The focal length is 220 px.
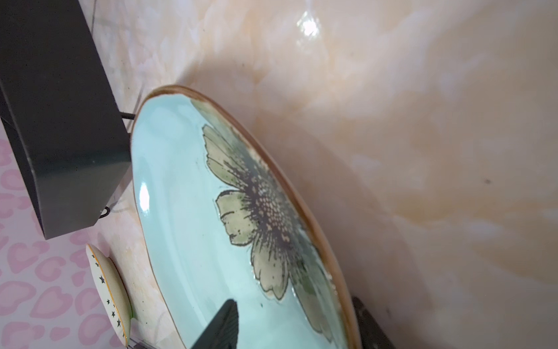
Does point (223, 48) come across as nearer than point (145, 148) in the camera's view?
Yes

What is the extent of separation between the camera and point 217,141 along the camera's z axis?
10.6 cm

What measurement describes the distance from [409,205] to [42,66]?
8.15 inches

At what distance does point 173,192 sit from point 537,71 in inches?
6.84

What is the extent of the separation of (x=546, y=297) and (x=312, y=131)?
76 millimetres

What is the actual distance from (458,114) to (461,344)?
0.065 m

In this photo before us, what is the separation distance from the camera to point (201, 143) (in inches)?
4.60

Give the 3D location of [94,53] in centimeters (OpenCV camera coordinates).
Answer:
(-12.6, -7.7, 16.3)

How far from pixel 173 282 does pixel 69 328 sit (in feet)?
2.307

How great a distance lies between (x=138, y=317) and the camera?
0.431 metres

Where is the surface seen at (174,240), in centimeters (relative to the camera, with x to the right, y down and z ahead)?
(-8.1, 4.9, 17.7)

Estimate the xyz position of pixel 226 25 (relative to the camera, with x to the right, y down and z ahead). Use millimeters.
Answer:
(-23, -62, 104)

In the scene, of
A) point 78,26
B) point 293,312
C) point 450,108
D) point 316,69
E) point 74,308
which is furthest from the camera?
point 74,308

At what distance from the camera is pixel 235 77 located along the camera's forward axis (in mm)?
107

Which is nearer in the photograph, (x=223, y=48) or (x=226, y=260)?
(x=223, y=48)

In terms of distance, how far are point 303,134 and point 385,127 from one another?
0.099 feet

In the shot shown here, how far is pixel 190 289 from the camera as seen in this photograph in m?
0.175

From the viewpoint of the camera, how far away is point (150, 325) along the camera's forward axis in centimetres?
38.2

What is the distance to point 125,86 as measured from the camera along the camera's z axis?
203 mm

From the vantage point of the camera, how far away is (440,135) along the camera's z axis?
58mm

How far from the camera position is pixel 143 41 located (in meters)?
0.163

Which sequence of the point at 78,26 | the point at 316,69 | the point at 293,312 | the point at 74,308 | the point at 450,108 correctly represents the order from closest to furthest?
1. the point at 450,108
2. the point at 316,69
3. the point at 293,312
4. the point at 78,26
5. the point at 74,308

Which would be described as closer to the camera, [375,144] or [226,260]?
[375,144]
